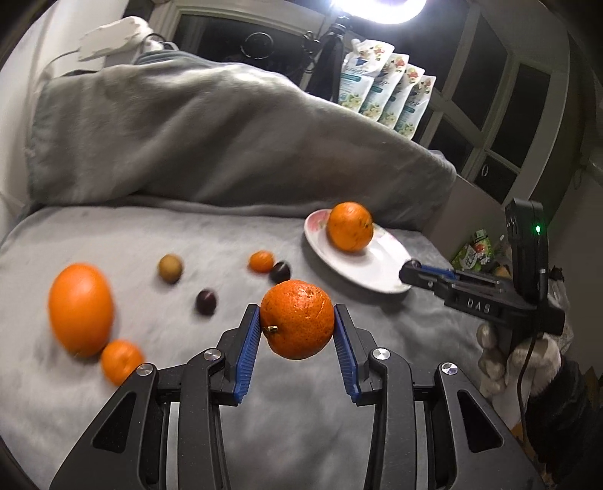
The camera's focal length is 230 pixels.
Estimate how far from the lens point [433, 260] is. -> 437 millimeters
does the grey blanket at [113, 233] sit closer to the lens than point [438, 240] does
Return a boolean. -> true
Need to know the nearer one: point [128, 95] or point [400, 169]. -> point [128, 95]
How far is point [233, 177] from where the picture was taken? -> 311 millimeters
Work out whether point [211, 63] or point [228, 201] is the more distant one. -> point [228, 201]
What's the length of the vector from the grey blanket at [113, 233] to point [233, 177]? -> 183 millimeters
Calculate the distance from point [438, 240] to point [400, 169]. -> 364 millimeters
